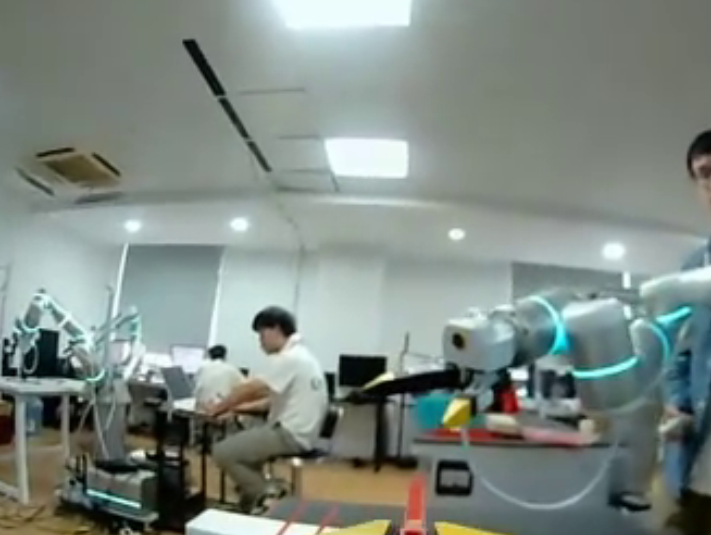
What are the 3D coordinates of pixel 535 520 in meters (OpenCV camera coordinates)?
(0.334, 0.478, 0.728)

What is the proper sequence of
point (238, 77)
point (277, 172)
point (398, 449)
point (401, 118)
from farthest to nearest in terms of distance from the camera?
point (398, 449)
point (277, 172)
point (401, 118)
point (238, 77)

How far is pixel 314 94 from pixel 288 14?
2.518 feet

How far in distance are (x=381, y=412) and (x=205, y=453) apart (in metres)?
2.381

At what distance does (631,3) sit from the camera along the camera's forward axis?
1.546 metres

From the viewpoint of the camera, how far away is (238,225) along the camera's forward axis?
194.47 inches

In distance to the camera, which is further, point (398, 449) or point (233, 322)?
point (233, 322)

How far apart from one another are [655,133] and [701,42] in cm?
99.4

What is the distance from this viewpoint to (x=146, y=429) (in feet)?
15.290

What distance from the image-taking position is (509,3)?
1763mm

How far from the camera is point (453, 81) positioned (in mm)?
2445

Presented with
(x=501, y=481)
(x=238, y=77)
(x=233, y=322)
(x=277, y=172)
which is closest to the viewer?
(x=501, y=481)

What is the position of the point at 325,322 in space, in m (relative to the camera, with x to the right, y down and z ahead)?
(-0.349, 0.624, 5.208)

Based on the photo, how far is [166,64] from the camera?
7.693 feet

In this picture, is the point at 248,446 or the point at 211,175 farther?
the point at 211,175

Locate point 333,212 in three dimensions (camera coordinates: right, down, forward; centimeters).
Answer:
(-21.3, -53.2, 440.7)

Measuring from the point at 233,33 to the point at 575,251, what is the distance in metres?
4.217

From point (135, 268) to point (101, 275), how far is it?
1.720 feet

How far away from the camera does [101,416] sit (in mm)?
2430

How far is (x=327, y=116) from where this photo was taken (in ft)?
9.610

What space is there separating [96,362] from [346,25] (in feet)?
7.659

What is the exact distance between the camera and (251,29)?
2.097 m
